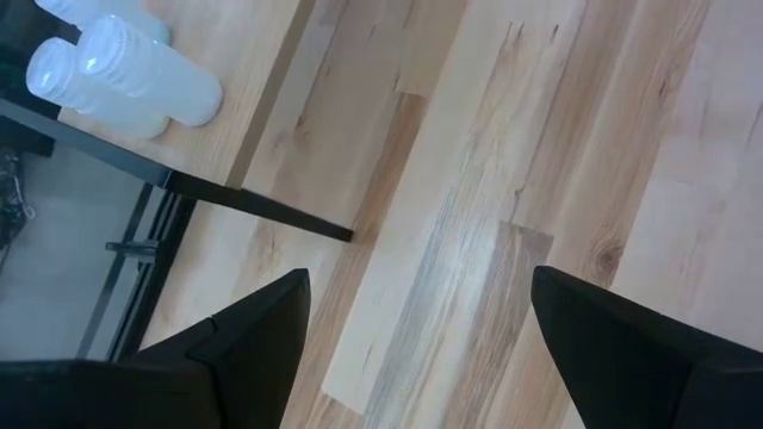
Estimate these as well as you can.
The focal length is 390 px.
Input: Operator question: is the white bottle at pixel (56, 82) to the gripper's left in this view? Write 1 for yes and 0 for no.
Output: 1
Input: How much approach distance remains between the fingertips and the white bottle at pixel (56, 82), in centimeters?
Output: 10.6 cm
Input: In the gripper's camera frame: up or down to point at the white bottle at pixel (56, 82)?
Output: Up
